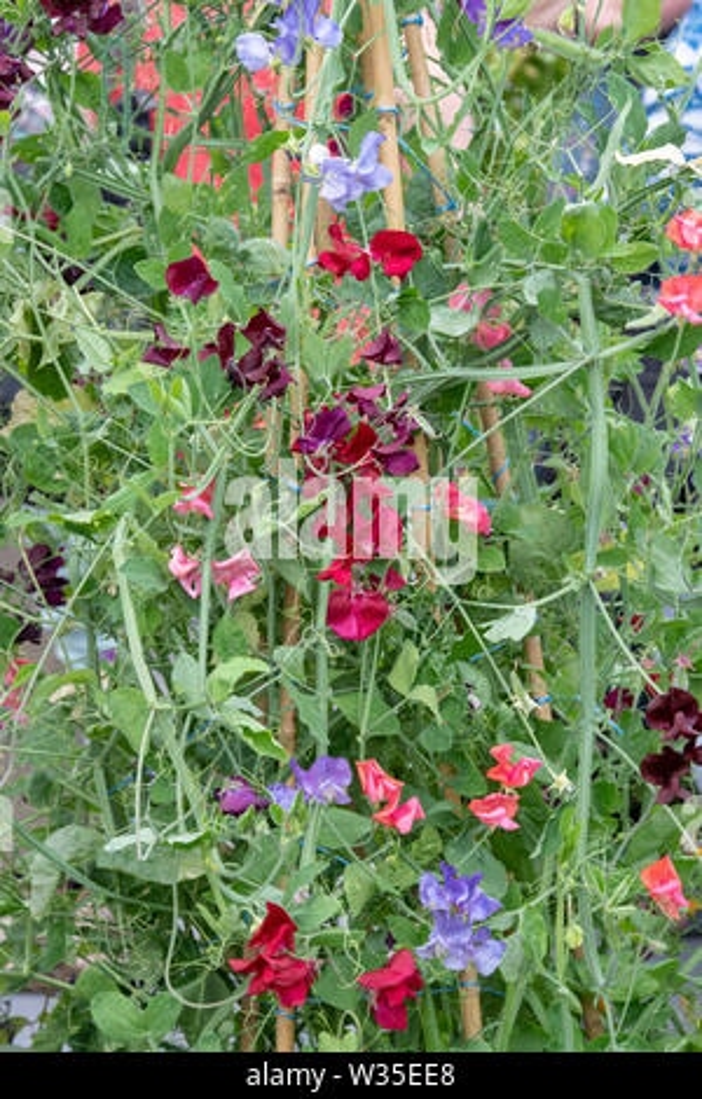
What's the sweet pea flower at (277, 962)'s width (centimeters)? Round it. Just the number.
4
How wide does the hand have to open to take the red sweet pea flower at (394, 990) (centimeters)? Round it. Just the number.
3
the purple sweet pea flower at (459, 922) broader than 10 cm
No.
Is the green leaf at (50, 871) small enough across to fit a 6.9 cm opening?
Yes.
